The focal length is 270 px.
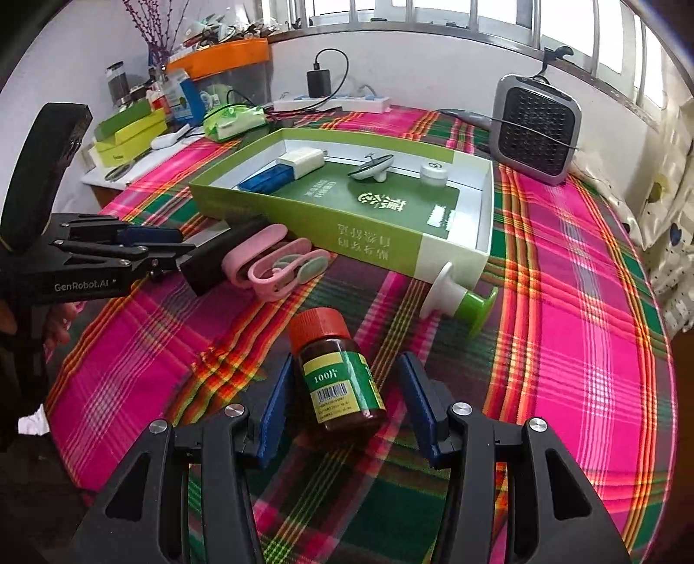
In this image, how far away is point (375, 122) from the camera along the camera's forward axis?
0.384 meters

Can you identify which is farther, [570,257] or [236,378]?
[570,257]

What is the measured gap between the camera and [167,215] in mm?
231

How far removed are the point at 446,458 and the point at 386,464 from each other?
0.042 metres

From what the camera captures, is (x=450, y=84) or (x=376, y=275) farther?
(x=450, y=84)

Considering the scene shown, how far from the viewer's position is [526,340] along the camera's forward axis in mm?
127

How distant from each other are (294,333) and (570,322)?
173mm

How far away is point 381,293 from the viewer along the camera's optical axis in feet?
0.509

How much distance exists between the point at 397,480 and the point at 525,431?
0.057 meters

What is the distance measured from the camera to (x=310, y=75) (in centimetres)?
42.1

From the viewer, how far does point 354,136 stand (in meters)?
0.246

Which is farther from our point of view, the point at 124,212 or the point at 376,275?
the point at 124,212

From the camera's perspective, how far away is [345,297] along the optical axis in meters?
0.154

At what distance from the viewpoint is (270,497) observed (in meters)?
0.086

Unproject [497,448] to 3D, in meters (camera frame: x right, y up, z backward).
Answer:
(0.047, -0.049, -0.062)

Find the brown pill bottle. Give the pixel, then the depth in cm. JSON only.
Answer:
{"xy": [338, 378], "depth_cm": 9.5}

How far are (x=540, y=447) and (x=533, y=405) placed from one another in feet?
0.217

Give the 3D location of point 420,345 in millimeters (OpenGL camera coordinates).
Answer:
(39, -28, -132)
